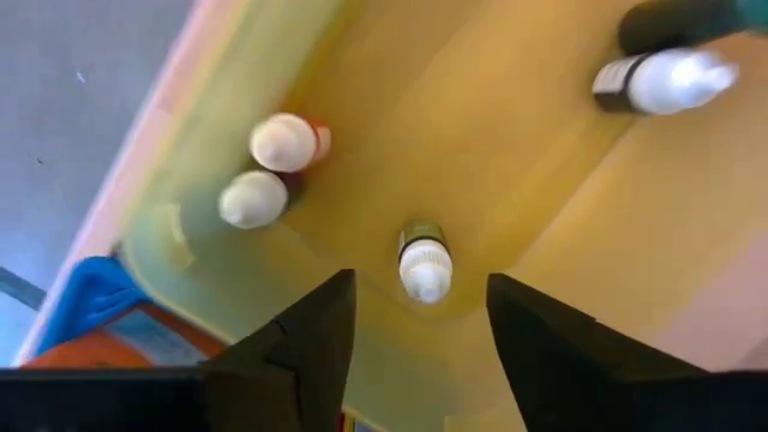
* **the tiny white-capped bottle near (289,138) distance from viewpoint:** 11.2 cm.
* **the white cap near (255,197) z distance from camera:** 11.3 cm.
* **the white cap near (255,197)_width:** 2.0 cm.
